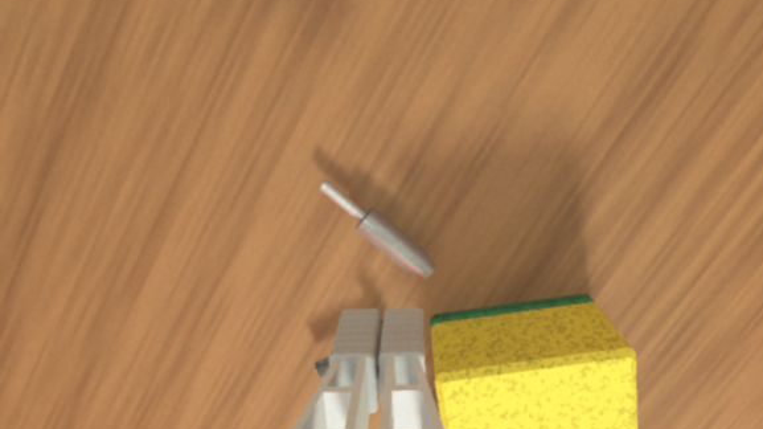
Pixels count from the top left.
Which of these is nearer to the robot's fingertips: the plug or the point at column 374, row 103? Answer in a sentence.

Of the plug and the point at column 374, row 103, the fingers are closer to the plug.

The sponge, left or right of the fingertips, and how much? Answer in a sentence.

For the fingers to line up with the sponge, the hand should shift 4.5 cm to the right.

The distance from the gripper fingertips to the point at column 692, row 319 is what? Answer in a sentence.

Measured from the fingertips, the point at column 692, row 319 is 12.5 cm away.

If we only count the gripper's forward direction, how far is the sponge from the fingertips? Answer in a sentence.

Counting only the direction the gripper points, the sponge is ahead of the jaw tips by 1.1 cm.

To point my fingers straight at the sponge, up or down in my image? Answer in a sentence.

In my own camera frame, to point at the sponge I have to go down.

